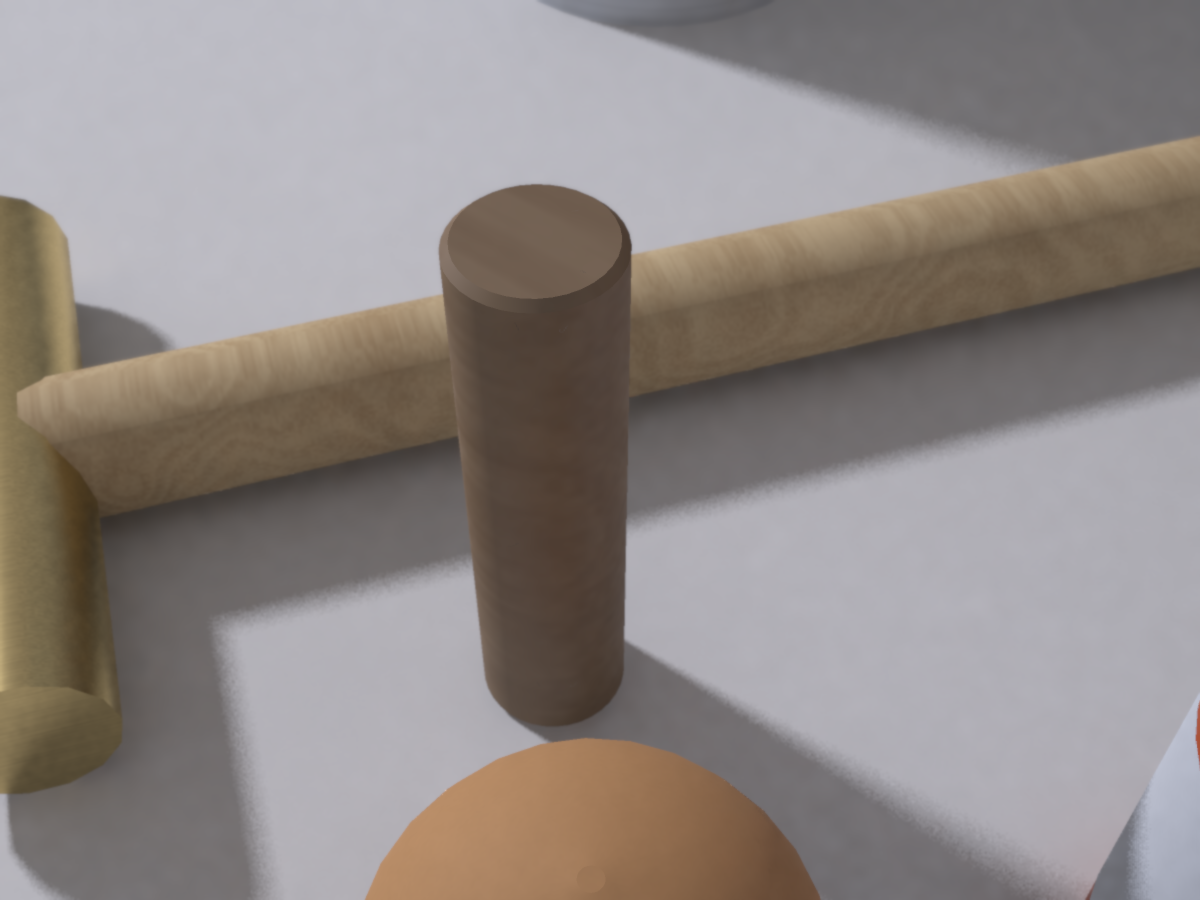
- Point (x=1071, y=277) — depth? Tell me briefly.
- Close to 27.5 cm.
- What's the depth of the cylinder located at (x=543, y=440) in this frame? Tell me briefly.
- Approximately 17.8 cm.
- What's the depth to point (x=585, y=360)? Tell me briefly.
- Roughly 17.0 cm from the viewpoint.
- If I'm looking through this camera, how far away is point (x=991, y=669)? Answer in a sentence.
- It's about 23.5 cm away.
- Measure point (x=0, y=538) to the cylinder located at (x=543, y=440), straight line. Tell me briefly.
- About 9.2 cm apart.
- From where this photo was taken, how far away is point (x=0, y=538)? Tell me briefly.
- Approximately 21.9 cm.
- Order point (x=492, y=683) and point (x=1194, y=796) by distance to the camera: which is closest? Answer in a sentence.
- Point (x=1194, y=796) is the nearer one.
